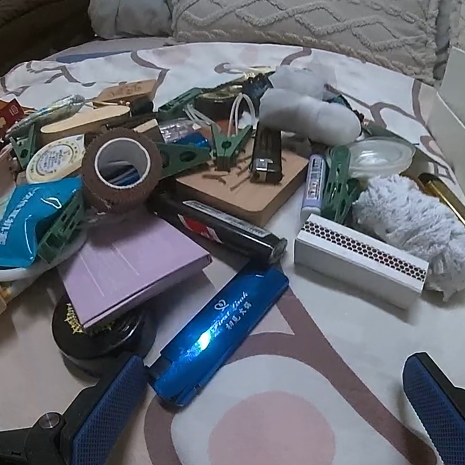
Q: If paper is unrolled rightward across the image from beyond both, which of the lilac notebook or the black tube vanishes under it second?
A: The black tube.
Q: From the camera's view, which of the two is not the leftmost: the black tube or the lilac notebook?
A: The black tube.
